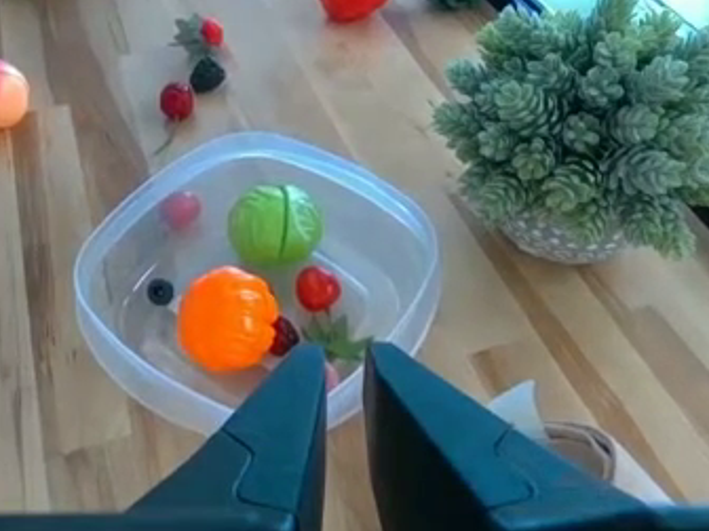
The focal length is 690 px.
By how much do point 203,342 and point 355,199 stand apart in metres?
0.144

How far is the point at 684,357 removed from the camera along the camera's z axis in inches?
16.29

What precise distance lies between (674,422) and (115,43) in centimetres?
51.2

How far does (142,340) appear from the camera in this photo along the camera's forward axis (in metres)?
0.382

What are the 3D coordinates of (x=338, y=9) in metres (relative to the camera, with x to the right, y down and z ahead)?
(-0.016, -0.231, 0.616)

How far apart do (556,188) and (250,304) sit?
0.549 ft

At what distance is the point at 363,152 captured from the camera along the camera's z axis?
20.15 inches

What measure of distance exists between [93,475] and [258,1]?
475 millimetres

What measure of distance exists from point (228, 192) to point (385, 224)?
10.7 centimetres

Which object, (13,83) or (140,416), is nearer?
(140,416)

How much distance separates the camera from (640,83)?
0.349 metres

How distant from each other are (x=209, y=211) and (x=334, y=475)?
19.3cm

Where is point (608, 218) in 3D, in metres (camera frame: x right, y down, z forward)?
(0.129, -0.025, 0.368)

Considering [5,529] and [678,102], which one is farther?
[678,102]

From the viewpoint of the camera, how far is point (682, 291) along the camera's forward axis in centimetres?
44.7

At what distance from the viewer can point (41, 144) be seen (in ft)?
1.608

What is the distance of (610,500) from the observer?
2.50 inches

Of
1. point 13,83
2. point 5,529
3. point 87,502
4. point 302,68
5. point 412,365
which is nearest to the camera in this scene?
point 5,529

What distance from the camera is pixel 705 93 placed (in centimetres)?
36.3

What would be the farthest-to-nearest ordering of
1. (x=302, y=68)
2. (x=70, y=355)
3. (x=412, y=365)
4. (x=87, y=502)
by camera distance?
(x=302, y=68), (x=70, y=355), (x=87, y=502), (x=412, y=365)

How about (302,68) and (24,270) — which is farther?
(302,68)

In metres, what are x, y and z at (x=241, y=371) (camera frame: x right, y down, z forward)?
(-0.063, 0.059, 0.376)

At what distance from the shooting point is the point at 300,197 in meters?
0.405
